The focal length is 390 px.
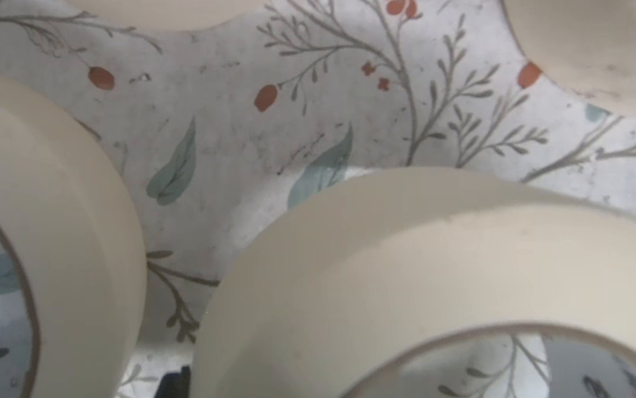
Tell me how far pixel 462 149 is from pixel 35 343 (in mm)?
129

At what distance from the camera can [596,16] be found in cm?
10.9

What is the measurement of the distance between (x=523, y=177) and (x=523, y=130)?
0.047 feet

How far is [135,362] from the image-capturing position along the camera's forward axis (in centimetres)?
12.1

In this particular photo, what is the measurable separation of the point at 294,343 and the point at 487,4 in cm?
11.3

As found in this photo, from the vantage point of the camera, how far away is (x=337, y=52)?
0.120 meters

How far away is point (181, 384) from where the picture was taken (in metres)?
0.086

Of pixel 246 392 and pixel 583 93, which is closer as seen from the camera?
pixel 246 392

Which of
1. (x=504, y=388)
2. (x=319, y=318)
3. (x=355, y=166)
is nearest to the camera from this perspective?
(x=319, y=318)

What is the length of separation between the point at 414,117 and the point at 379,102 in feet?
0.040

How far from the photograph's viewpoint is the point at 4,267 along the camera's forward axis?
105 millimetres

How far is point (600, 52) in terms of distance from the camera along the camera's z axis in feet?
0.381

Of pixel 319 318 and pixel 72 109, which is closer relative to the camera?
pixel 319 318

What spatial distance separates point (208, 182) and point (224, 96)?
25mm

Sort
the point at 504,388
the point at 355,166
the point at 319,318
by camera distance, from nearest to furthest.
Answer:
1. the point at 319,318
2. the point at 355,166
3. the point at 504,388

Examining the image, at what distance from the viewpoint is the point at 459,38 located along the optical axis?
12.9 centimetres

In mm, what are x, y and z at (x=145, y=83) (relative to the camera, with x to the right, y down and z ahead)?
(-51, -32, 107)

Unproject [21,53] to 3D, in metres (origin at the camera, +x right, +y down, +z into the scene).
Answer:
(-0.085, -0.039, 0.096)

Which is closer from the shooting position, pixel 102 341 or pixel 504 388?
pixel 102 341

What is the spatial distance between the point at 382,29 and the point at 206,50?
0.053 m

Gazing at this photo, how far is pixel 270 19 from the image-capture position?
11.3cm

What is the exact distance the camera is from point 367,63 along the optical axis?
0.403 ft

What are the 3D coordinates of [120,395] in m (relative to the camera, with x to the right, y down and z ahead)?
(-0.065, 0.060, 0.122)
